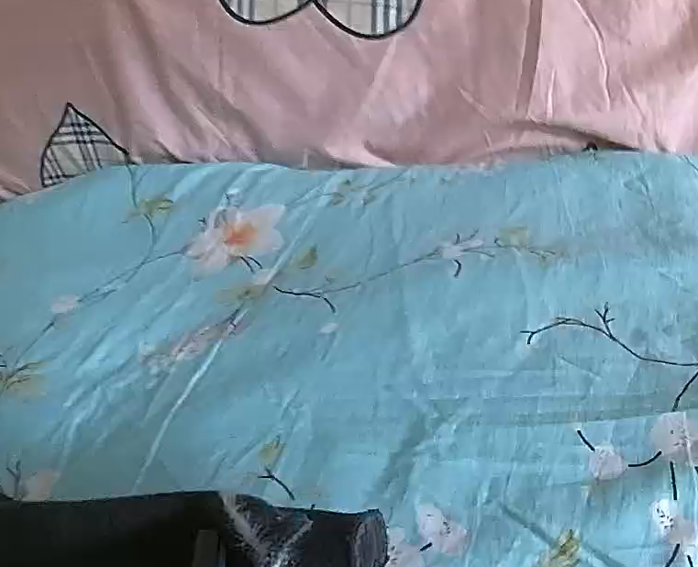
Operator: Distance of pixel (499, 466) relative to pixel (238, 383), in centimeters? Round it.
Robot: 16 cm
Operator: i need the depth for the pink pillow near (426, 26)
(in centimeters) Round it.
Robot: 52 cm
Operator: what's the real distance pixel (238, 564) to pixel (512, 521)
(in centimeters) Round it.
Robot: 14 cm
Operator: Now find how far pixel (91, 525) is from the pink pillow near (426, 26). (in centimeters) Round it.
Robot: 53 cm
Operator: Find the depth of pixel (238, 564). (in centimeters) Round it.
Robot: 10 cm
Operator: Who's closer to the camera, pixel (512, 521) or pixel (91, 525)?
Robot: pixel (91, 525)
